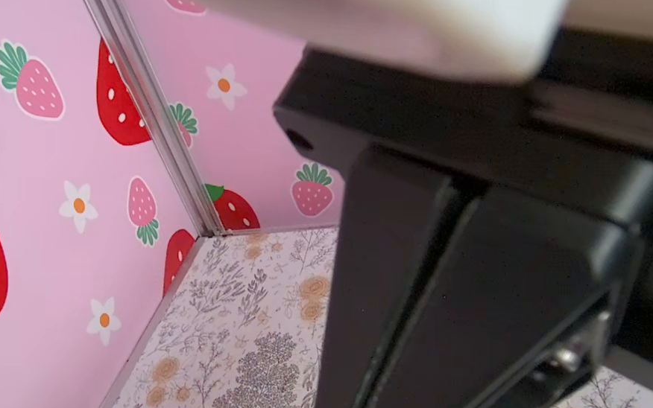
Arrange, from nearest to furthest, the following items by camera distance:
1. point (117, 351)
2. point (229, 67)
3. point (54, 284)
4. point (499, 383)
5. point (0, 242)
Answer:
point (499, 383)
point (0, 242)
point (54, 284)
point (117, 351)
point (229, 67)

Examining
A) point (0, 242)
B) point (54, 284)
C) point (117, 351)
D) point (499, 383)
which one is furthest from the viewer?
point (117, 351)

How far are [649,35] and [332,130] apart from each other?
0.049m

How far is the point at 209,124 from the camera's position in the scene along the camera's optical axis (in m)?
0.788

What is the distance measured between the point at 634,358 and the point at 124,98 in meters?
0.747

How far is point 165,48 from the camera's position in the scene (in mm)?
733

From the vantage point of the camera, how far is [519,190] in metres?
0.084

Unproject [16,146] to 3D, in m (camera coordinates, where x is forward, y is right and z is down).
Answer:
(0.554, -0.362, -0.065)

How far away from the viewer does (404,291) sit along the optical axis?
0.295 feet

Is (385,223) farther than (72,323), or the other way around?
(72,323)

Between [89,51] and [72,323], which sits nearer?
[72,323]

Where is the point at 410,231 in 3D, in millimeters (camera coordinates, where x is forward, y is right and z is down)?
(90, 14, 5)

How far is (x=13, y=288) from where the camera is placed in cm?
51.8

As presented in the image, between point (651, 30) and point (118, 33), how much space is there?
2.425ft

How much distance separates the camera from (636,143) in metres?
0.084

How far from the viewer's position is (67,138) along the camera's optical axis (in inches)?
24.71

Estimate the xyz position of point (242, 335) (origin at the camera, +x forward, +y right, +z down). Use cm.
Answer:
(62.7, -11.1, 16.1)

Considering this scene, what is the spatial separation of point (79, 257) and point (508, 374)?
64.3 cm

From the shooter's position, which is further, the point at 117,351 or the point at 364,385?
the point at 117,351

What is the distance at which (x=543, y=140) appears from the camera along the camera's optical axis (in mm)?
86

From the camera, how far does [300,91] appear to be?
11.0cm

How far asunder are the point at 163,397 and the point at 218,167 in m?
0.379
